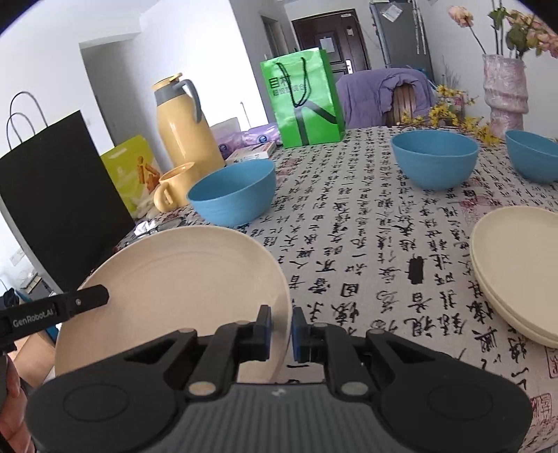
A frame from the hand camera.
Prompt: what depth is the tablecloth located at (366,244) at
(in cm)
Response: 29.3 centimetres

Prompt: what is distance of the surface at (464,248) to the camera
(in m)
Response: 0.239 metres

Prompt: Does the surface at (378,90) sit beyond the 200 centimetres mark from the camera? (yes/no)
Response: no

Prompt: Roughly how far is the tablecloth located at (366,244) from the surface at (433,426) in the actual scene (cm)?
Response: 26.8 centimetres

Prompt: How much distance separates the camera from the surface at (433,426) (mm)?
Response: 38 millimetres

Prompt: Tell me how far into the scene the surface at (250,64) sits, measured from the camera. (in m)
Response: 2.290 metres

